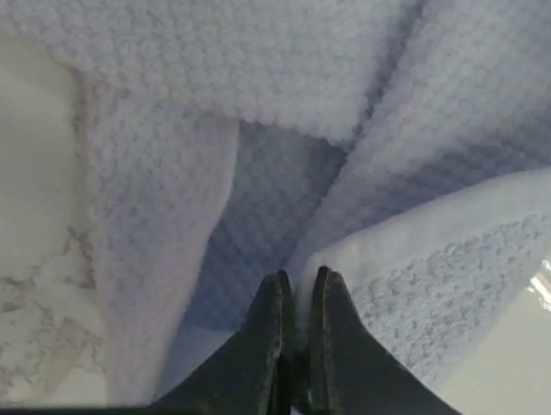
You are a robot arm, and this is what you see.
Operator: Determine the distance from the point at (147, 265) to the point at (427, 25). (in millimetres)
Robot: 92 millimetres
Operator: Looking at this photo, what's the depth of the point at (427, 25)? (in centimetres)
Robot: 16.8 centimetres
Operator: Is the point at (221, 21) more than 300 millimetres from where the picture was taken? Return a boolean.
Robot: false
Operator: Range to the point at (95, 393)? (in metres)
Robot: 0.191 metres
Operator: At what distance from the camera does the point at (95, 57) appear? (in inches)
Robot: 5.8 inches
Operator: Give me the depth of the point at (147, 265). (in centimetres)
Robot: 16.8 centimetres
